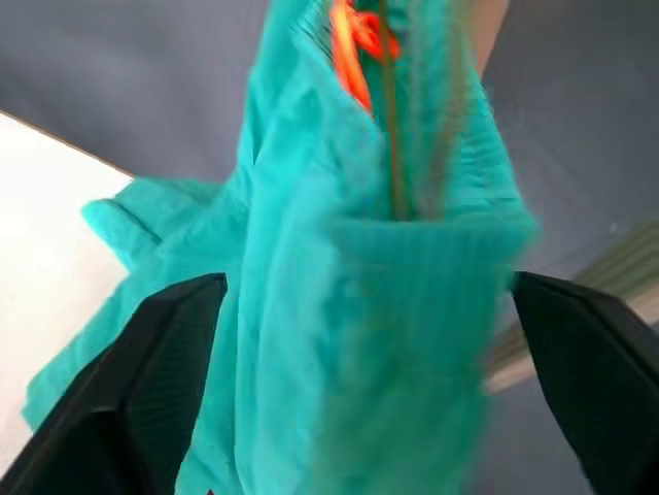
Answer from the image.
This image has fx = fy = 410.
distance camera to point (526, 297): 8.8 cm.
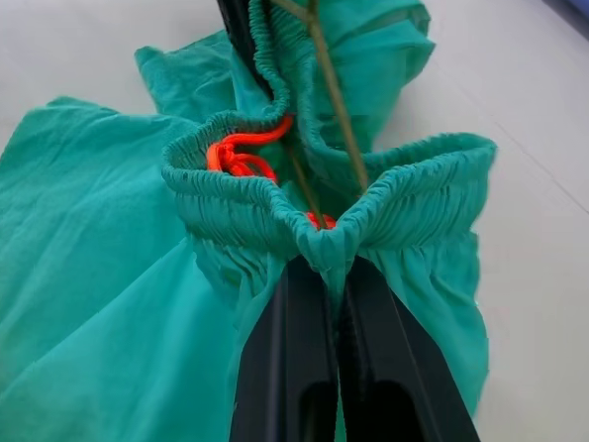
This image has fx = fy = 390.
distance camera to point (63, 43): 27.0 cm.
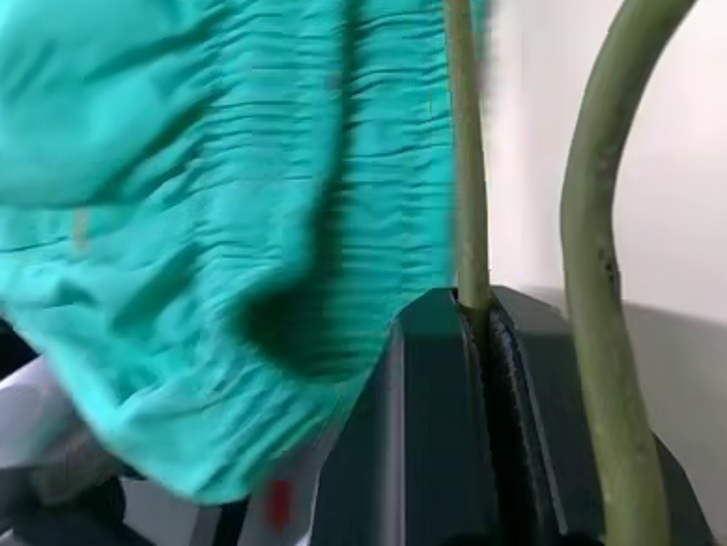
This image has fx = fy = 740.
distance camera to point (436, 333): 7.5 cm.
